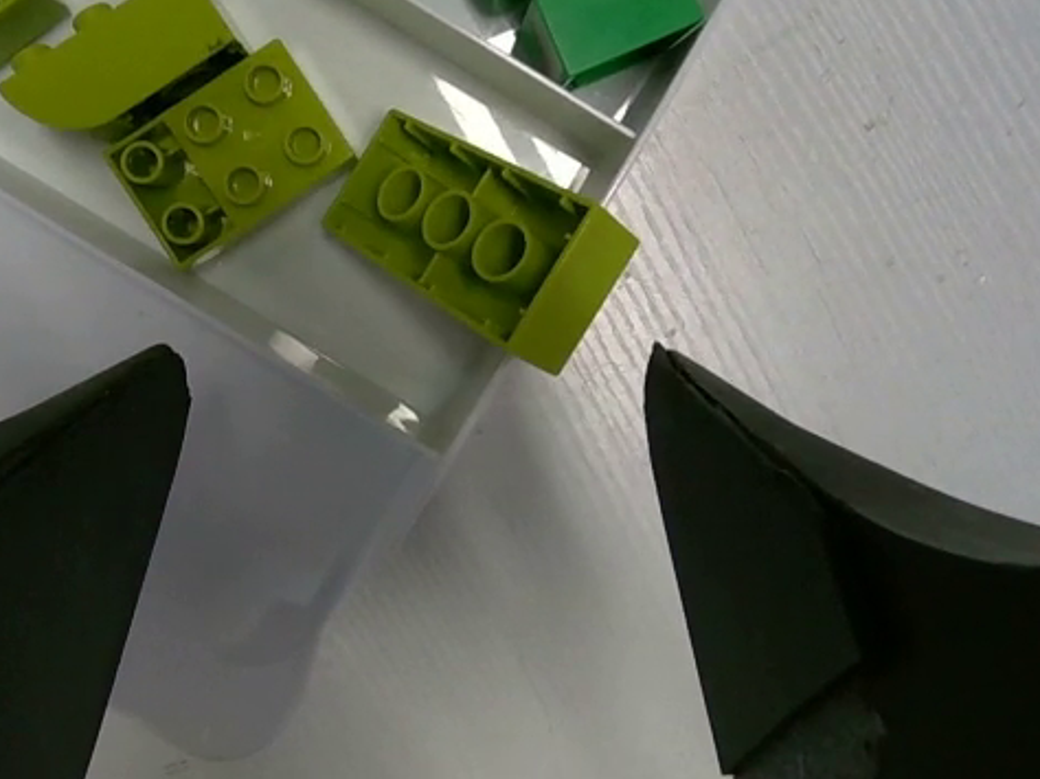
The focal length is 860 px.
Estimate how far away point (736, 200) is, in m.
0.218
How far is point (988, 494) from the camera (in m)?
0.223
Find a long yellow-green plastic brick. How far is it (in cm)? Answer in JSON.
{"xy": [516, 253], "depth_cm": 17.0}
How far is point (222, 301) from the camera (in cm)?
21.1
